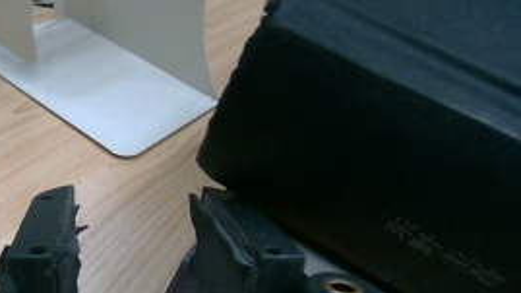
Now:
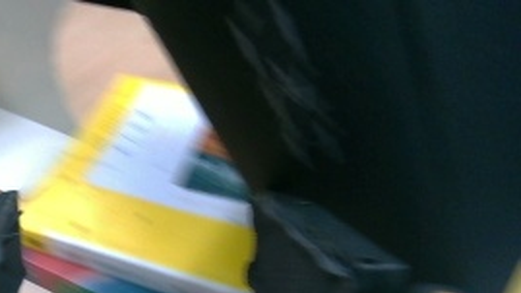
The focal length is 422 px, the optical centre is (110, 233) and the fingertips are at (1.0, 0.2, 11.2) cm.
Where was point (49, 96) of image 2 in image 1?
[188, 44]
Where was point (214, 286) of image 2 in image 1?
out of view
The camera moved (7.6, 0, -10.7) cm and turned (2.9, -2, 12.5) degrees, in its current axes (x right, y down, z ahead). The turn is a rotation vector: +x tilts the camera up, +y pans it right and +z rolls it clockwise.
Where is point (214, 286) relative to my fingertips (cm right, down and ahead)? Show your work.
In image 1: out of view, so can't triangulate
Depth ≈ 17.9 cm
Right of the camera = (x - centre x) * depth / focal length = (214 - 110) * 17.9 / 422 = 4.4 cm
Down from the camera = (y - centre y) * depth / focal length = (286 - 233) * 17.9 / 422 = 2.2 cm
From the fingertips = (right, down, depth) - fingertips = (4.4, 2.2, 17.9) - (1.0, 0.2, 11.2) = (3.4, 2.0, 6.7) cm
Between the fingers? no
